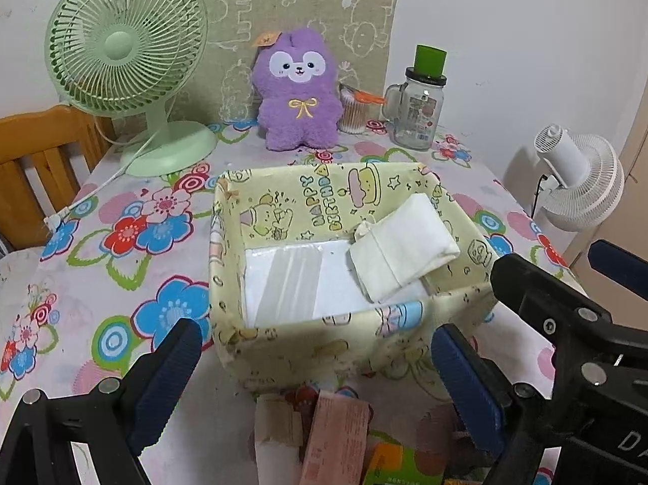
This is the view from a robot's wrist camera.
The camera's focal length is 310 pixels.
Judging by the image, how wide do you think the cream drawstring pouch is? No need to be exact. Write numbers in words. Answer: nine centimetres
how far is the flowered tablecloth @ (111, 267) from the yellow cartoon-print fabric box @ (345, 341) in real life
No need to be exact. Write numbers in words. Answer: twenty-seven centimetres
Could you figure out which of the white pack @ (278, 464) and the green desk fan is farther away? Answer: the green desk fan
